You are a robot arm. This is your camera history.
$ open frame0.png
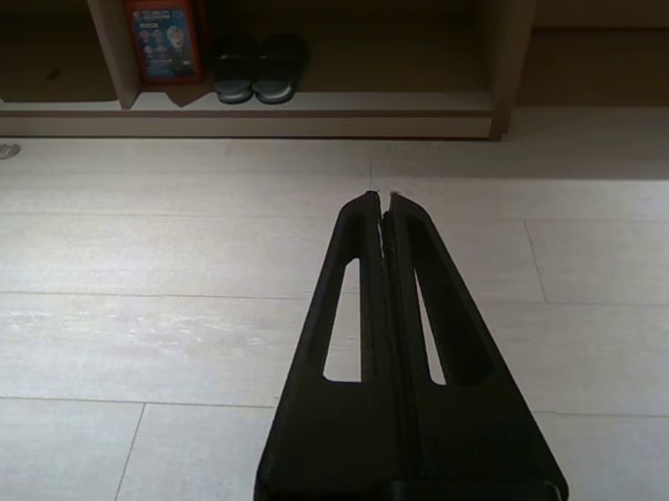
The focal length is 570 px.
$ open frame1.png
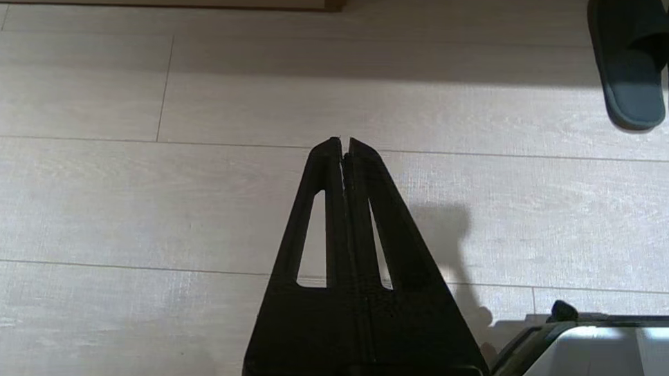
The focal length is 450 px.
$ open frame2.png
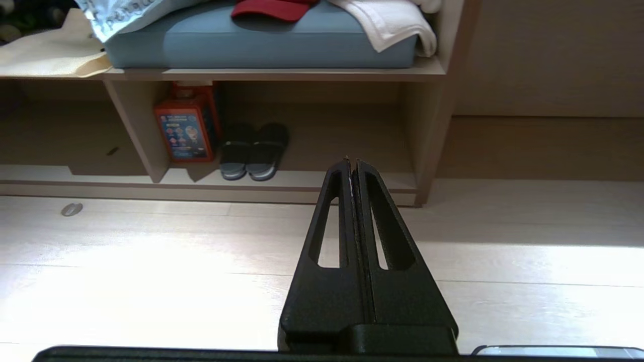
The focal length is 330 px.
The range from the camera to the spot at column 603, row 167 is 111.2 cm.
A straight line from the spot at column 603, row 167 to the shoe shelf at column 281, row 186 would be 109.4 cm long.
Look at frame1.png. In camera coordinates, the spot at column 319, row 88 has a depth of 73.1 cm.
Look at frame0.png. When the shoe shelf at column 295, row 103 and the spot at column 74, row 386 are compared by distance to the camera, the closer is the spot at column 74, row 386.
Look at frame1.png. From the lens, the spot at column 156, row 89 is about 72.1 cm away.
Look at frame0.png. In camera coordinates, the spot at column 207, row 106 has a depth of 123.0 cm.
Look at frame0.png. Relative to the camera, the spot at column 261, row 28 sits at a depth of 146.5 cm.
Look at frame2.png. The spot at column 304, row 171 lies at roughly 103.0 cm from the camera.
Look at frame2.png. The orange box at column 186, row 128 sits 98.5 cm from the camera.
